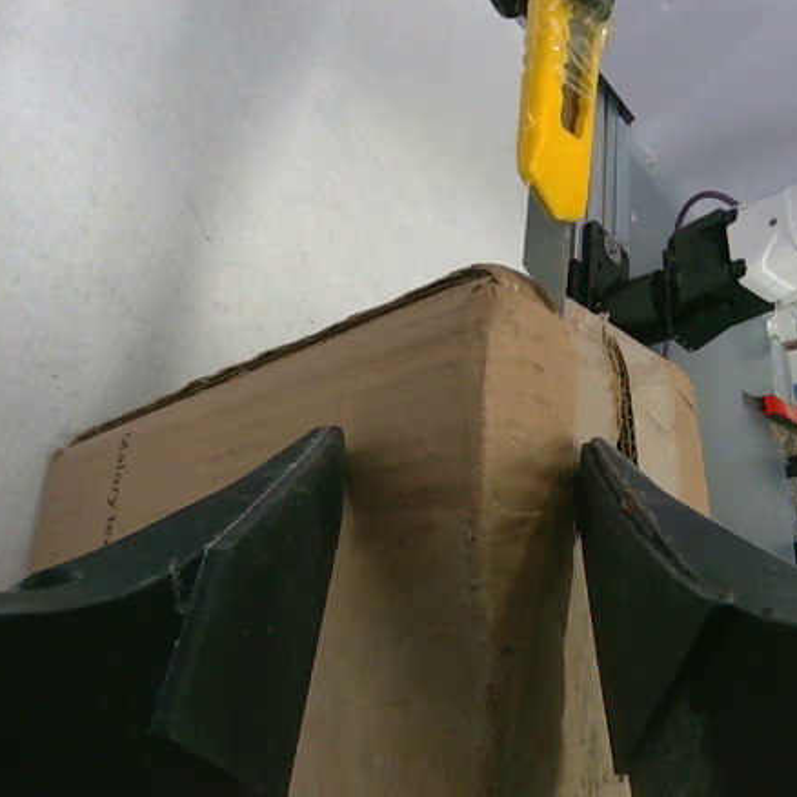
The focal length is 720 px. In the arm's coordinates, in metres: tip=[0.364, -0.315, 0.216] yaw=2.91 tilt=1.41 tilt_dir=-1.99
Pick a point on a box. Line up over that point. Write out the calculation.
Box: at (455, 677)
Spot straight below the gripper: (458, 450)
Error right in the image ≈ -0.015 m
Error up in the image ≈ -0.045 m
Image right, in the arm's axes = (cos(yaw), sin(yaw)) = (cos(2.91), sin(2.91)) = (-0.973, 0.230)
Image up, in the arm's axes = (-sin(yaw), cos(yaw)) = (-0.230, -0.973)
Move = error right × image right + error up × image up = -0.015 × (-0.973, 0.230) + (-0.045) × (-0.230, -0.973) = (0.025, 0.040) m
Target = tip + move = (0.364, -0.315) + (0.025, 0.040) = (0.389, -0.275) m
Distance to move = √(0.025² + 0.040²) = 0.047 m
Already lined up (within 0.02 m)? 0.047 ≥ 0.02, so no
